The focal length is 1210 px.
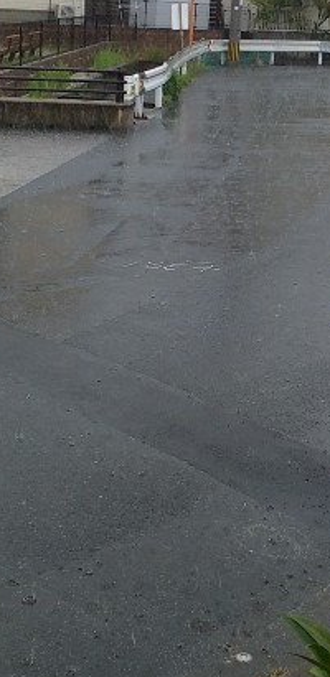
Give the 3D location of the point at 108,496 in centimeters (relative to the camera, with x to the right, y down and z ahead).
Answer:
(-27, 76, 591)

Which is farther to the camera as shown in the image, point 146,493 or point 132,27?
point 132,27

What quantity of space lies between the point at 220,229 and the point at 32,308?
3842 millimetres

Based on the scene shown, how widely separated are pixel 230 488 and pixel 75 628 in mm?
1552

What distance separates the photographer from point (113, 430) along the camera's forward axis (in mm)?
6732

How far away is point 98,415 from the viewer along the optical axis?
6.94 m

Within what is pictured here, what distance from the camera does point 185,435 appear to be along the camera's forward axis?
22.0 ft

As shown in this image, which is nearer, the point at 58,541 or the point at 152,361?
the point at 58,541

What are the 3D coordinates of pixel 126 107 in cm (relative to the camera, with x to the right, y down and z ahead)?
(-65, -389, 2018)

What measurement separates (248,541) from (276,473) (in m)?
0.81

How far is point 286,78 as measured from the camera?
106ft

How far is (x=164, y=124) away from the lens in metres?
21.3

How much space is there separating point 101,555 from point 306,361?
323 cm

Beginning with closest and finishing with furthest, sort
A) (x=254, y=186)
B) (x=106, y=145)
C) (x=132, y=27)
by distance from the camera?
(x=254, y=186) → (x=106, y=145) → (x=132, y=27)

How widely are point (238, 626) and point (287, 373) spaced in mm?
3308

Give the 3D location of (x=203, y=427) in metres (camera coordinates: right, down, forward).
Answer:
(0.22, 0.50, 6.86)

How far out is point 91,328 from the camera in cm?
867

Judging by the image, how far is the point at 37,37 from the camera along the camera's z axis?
28399 millimetres

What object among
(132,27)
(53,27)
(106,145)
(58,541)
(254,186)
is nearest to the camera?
(58,541)

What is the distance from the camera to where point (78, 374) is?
7.63 metres

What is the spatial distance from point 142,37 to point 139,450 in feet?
97.2

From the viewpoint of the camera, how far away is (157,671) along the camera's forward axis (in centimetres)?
445

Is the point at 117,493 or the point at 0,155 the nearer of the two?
the point at 117,493
